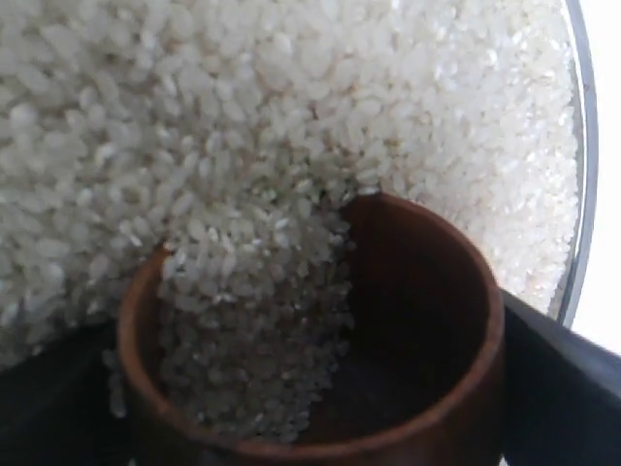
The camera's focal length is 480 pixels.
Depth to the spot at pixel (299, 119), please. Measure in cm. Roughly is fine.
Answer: Depth: 10 cm.
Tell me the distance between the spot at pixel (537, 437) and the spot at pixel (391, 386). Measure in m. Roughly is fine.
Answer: Around 0.04 m.
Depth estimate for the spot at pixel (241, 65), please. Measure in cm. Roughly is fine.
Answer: Its depth is about 9 cm.
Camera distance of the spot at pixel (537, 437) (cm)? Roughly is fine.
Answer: It's about 9 cm away.
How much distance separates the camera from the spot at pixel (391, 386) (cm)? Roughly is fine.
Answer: Roughly 12 cm.
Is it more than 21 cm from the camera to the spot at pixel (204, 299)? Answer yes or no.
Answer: no
